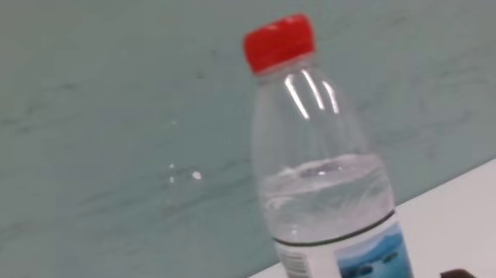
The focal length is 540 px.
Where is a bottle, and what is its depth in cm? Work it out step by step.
Pixel: (324, 189)
Opposite edges: (263, 212), (386, 175)
Apparent size = √((386 - 263)² + (212 - 175)²) = 128 px
Real size ≈ 6.1 cm
Distance = focal length · real size / apparent size = 540 · 6.1 / 128 = 25.7 cm
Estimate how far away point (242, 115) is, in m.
0.558
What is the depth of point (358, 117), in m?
0.616
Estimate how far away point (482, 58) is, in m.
0.677
